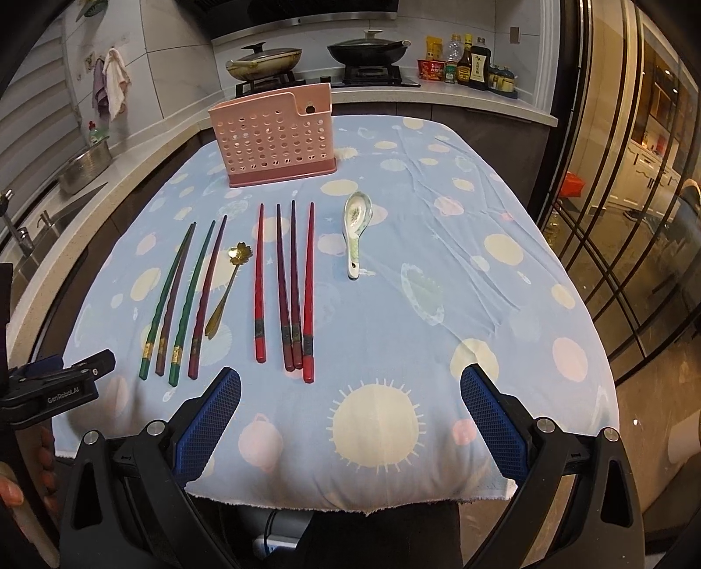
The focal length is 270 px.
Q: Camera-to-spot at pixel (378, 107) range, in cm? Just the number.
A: 71.6
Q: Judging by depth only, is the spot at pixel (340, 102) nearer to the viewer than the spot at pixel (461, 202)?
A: no
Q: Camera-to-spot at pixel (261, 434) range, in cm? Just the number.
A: 17.0
